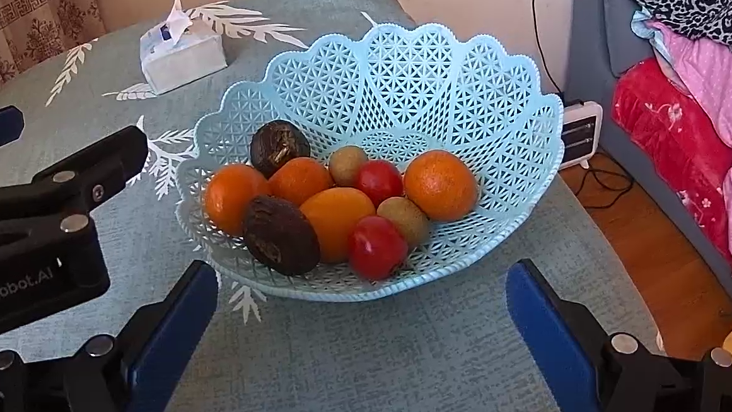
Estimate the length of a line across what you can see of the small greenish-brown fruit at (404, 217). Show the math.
Physical span ≈ 2.8 cm
Edge pixels: (386, 199), (426, 239)
Span in the image = √((426 − 386)² + (239 − 199)²) = 57 px
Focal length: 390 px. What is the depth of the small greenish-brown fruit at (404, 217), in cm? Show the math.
Depth = focal length × physical span / span in the image = 390 × 2.8 / 57 = 19.2 cm
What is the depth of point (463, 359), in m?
0.148
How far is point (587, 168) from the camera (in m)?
1.255
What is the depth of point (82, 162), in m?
0.100
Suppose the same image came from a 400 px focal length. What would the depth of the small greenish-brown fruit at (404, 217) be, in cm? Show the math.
Depth = focal length × physical span / span in the image = 400 × 2.8 / 57 = 19.6 cm
